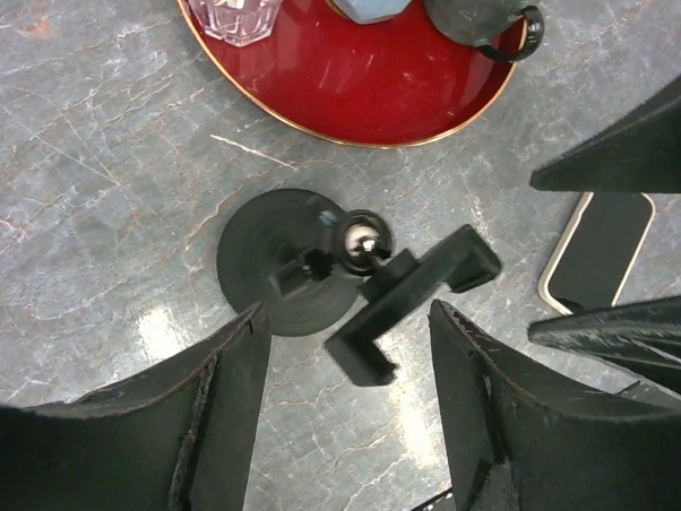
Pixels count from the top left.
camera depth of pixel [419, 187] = 0.376 m
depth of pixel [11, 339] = 0.295 m
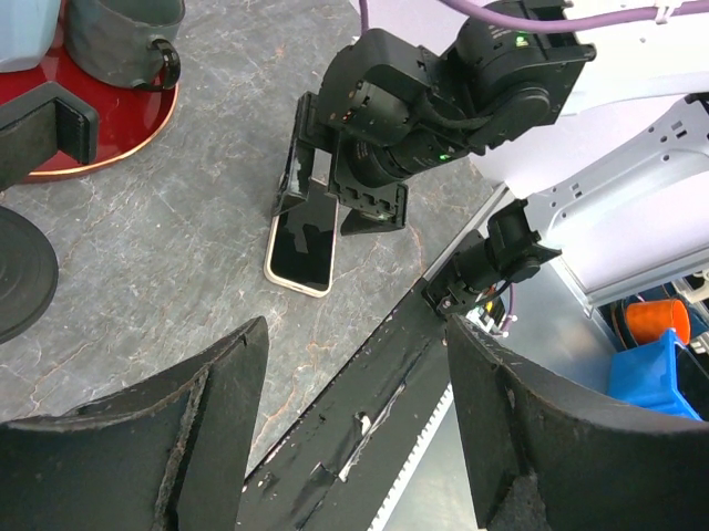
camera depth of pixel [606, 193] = 0.449 m
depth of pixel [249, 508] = 0.341 m
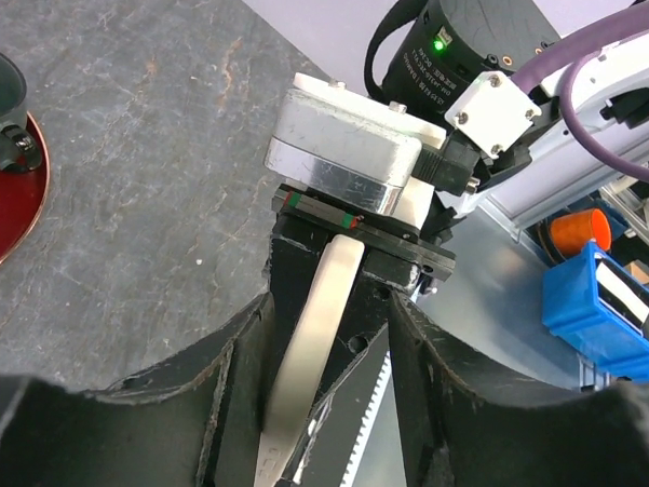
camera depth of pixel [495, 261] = 0.777 m
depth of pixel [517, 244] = 0.844 m
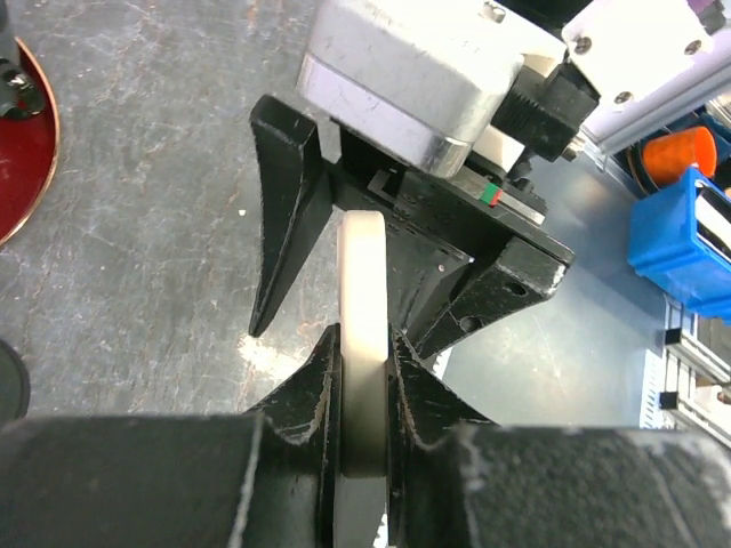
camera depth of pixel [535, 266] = 0.144 m
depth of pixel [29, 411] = 0.330 m
